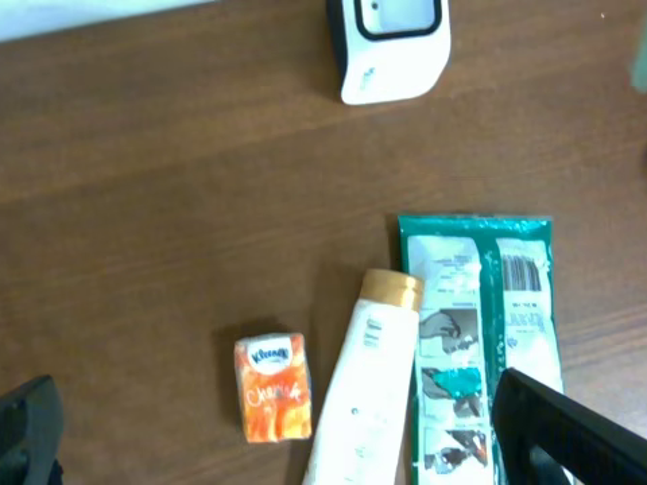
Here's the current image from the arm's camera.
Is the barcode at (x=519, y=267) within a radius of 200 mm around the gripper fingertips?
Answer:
no
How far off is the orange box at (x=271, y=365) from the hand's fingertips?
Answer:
About 0.248 m from the orange box at (x=271, y=365).
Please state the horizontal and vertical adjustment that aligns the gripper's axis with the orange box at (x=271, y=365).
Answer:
Go 0.007 m left and 0.160 m down.
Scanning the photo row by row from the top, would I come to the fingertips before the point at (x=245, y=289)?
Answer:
No.
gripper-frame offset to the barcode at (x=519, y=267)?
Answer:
The gripper should go 0.207 m right, 0.112 m down and 0.259 m forward.
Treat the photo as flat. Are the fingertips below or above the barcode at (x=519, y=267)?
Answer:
The fingertips appear below the barcode at (x=519, y=267) in the photo.
